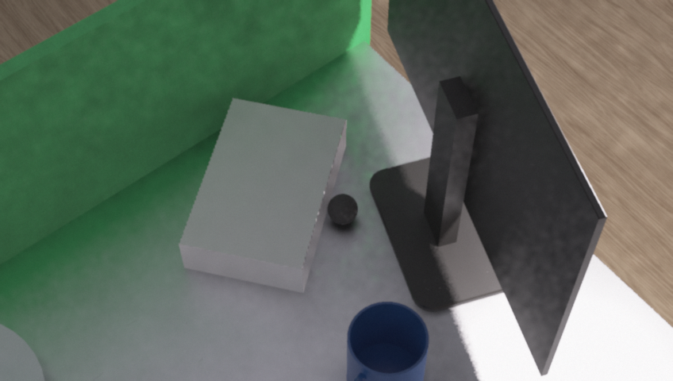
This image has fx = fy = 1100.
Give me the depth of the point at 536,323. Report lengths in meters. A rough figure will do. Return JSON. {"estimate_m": 1.2}
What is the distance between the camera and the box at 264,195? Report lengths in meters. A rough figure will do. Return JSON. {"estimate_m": 1.4}
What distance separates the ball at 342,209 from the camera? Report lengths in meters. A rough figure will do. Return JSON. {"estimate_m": 1.4}
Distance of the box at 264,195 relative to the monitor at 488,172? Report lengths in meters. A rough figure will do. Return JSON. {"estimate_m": 0.3}
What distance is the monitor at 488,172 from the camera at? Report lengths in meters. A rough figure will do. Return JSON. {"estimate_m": 1.2}
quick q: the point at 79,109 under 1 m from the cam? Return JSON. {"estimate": false}
